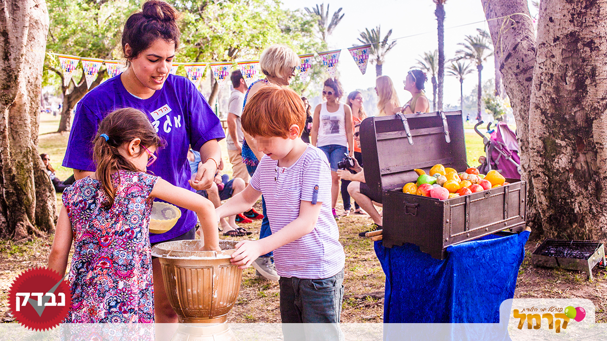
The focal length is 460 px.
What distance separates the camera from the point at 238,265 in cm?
179

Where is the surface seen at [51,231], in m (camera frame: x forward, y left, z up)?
(5.58, 3.07, -0.74)

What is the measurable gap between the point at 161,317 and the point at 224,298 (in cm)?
62

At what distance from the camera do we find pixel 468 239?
8.16 ft

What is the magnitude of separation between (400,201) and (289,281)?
833mm

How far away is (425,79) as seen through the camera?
526 cm

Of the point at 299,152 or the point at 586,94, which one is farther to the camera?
the point at 586,94

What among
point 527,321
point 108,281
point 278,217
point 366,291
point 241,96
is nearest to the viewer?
point 108,281

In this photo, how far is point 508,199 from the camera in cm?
273

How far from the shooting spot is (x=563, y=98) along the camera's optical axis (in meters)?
4.00

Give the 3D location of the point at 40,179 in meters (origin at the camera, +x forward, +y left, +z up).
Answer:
(5.50, 3.16, -0.10)

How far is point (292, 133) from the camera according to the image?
6.33 feet

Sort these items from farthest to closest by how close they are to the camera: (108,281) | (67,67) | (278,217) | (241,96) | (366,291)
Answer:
(67,67), (241,96), (366,291), (278,217), (108,281)

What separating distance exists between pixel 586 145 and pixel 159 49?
12.1ft

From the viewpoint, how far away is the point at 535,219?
4.67 meters

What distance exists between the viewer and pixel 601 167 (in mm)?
3934

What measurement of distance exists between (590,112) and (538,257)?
1.32 meters

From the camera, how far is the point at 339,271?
204 centimetres

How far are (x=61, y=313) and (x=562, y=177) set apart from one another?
4.09 m

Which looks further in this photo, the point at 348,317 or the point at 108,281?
the point at 348,317

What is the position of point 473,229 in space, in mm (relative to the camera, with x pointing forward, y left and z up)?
(2516, -934, -327)

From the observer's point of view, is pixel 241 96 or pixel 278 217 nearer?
pixel 278 217

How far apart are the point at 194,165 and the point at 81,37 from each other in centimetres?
1497
